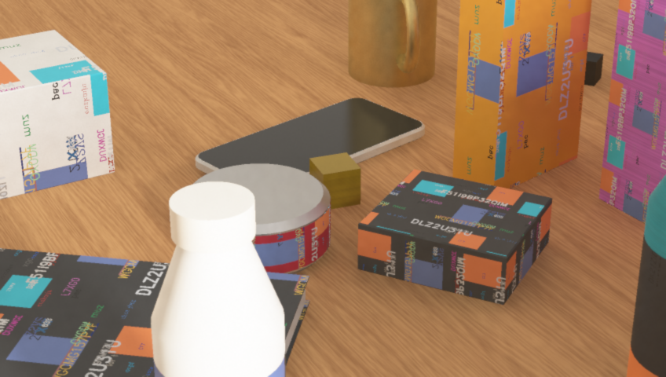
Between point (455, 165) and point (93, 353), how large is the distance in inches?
11.59

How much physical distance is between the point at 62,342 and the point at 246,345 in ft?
0.655

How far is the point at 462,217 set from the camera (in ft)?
2.320

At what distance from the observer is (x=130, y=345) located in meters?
0.619

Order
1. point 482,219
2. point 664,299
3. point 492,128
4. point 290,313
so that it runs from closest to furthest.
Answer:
point 664,299 → point 290,313 → point 482,219 → point 492,128

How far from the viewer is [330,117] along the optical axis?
0.888 metres

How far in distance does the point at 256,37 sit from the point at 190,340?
0.637 m

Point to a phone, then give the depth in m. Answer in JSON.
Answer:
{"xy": [319, 137], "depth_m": 0.857}

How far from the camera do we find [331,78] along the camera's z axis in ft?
3.204

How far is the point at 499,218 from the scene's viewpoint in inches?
27.80

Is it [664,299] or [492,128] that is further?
[492,128]

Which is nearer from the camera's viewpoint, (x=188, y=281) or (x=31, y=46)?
(x=188, y=281)

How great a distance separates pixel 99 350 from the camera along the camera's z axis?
0.615m

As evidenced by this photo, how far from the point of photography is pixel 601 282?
2.306ft

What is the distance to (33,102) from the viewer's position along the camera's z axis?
780mm

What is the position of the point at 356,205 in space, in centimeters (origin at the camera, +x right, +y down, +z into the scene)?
(1.4, 1.0, 78.6)

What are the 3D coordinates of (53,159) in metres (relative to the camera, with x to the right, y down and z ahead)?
(-0.176, -0.018, 0.802)

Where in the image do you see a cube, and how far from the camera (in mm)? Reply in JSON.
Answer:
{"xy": [338, 178], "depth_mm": 774}

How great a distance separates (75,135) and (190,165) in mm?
79
